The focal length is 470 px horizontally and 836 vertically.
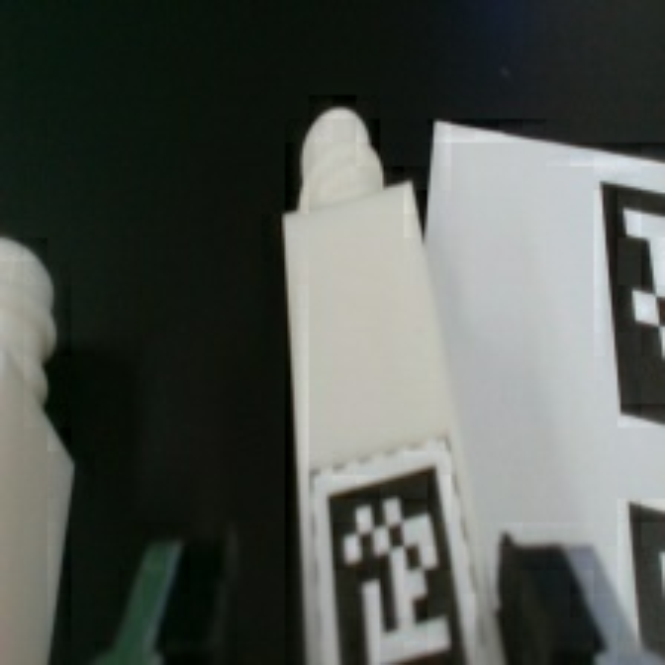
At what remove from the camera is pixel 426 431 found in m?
0.088

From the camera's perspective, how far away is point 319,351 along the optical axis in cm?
9.6

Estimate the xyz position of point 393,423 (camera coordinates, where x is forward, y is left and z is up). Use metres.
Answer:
(0.089, -0.011, -0.010)

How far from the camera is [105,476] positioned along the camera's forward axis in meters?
0.122

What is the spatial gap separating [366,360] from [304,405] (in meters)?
0.014

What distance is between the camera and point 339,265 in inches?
4.08

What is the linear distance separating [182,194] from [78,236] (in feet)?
0.110

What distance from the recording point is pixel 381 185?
0.401 ft

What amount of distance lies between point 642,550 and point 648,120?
91mm

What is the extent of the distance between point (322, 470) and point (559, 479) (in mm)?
64

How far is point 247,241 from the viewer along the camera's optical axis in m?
0.148

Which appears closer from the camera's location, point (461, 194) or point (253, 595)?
point (253, 595)

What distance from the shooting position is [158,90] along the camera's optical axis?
7.03 inches

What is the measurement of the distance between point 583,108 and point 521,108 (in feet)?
0.068

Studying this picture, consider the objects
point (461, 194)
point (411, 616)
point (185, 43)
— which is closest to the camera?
point (411, 616)

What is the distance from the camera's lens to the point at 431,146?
0.520 ft

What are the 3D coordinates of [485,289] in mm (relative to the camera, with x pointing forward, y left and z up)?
(136, -43, 6)

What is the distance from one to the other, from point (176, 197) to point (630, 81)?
6.24 inches

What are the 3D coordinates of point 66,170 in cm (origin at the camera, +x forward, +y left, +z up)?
(16.5, 9.5, 3.1)

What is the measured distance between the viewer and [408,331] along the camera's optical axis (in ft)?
0.316

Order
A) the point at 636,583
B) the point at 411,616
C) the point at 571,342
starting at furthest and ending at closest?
the point at 571,342
the point at 636,583
the point at 411,616

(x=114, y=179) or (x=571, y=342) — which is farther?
(x=114, y=179)

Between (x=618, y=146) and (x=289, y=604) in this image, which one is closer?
(x=289, y=604)
